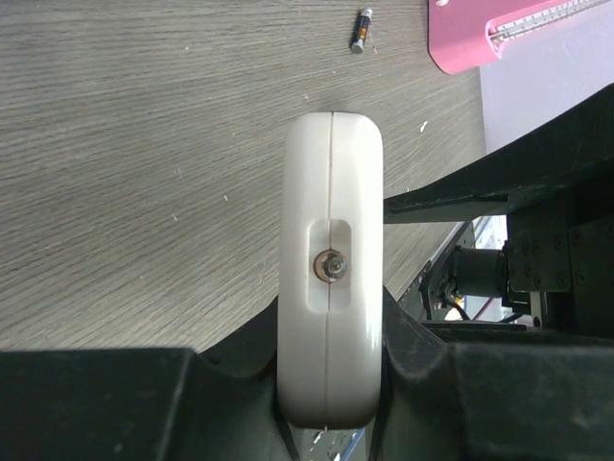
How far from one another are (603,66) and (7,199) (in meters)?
0.748

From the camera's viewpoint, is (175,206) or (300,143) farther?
(175,206)

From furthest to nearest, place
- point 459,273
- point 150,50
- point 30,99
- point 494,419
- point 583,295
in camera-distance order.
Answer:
1. point 459,273
2. point 150,50
3. point 30,99
4. point 583,295
5. point 494,419

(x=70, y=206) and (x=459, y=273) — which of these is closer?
(x=70, y=206)

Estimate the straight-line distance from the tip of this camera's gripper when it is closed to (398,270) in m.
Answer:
0.282

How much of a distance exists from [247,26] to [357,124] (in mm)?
202

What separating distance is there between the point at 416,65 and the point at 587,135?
0.366m

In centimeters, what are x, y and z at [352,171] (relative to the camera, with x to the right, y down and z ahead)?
(0.8, -1.1, 7.5)

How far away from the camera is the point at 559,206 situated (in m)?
0.156

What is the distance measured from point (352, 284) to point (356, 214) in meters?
0.012

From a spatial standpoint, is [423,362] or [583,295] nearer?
[423,362]

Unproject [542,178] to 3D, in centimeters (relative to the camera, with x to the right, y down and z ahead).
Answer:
(8.1, -1.8, 13.6)

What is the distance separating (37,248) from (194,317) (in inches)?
3.19

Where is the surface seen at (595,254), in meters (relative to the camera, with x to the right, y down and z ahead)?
(0.101, 0.009, 0.135)

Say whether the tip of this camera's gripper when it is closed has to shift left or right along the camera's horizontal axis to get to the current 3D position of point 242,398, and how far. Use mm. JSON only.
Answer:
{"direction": "left", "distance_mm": 18}

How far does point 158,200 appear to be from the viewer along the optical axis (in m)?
0.203

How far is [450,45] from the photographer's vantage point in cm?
46.7

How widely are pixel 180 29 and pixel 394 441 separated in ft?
0.696

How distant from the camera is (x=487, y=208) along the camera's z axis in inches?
6.77

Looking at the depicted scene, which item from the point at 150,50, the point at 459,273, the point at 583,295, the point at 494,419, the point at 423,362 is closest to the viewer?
the point at 494,419

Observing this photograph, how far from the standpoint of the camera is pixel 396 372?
6.4 cm

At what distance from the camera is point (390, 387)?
0.232 ft

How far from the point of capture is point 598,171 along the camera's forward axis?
12.8cm

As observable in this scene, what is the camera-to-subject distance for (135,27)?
19.3cm

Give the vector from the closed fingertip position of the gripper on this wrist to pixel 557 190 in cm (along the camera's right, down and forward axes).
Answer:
(8.8, -3.4, 0.3)

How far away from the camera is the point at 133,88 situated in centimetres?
19.3

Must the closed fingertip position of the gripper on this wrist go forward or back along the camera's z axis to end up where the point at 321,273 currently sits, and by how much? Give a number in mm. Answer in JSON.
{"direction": "back", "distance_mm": 77}
